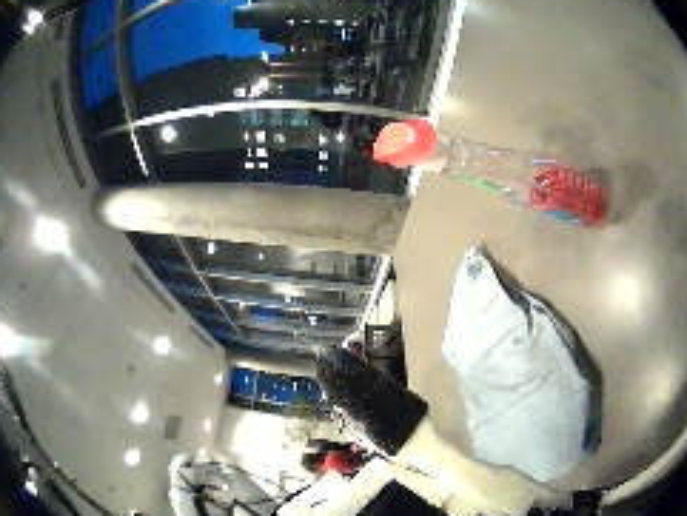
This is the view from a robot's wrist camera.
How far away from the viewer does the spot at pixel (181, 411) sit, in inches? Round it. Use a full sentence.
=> The distance between the lens and the spot at pixel (181, 411) is 139 in.
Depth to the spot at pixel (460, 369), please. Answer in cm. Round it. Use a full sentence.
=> The range from the camera to the spot at pixel (460, 369) is 36 cm.
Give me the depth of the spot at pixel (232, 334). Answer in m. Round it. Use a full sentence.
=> The spot at pixel (232, 334) appears at a camera distance of 5.46 m.
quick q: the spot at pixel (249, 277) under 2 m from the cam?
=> Nope
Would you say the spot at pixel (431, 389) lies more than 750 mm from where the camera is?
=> Nope
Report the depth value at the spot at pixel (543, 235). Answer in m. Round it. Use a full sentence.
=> The spot at pixel (543, 235) is at a depth of 0.25 m.
